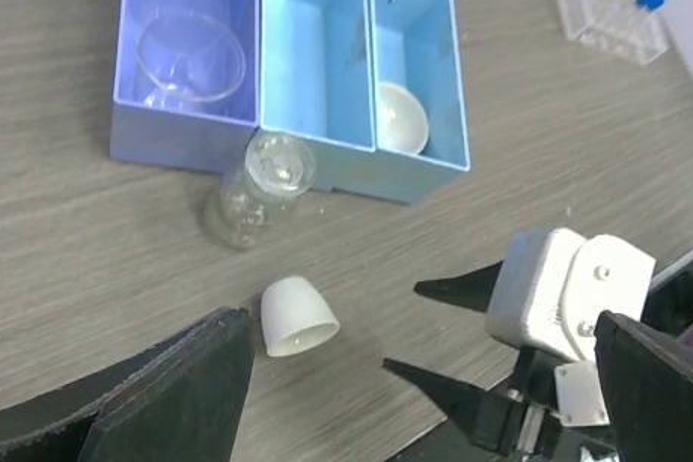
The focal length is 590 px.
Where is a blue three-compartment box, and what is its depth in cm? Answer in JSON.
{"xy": [339, 15], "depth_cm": 44.3}
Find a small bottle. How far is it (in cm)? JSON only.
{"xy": [256, 196], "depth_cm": 32.2}
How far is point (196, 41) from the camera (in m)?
0.345
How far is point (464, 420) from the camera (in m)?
0.253
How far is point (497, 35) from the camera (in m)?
0.586
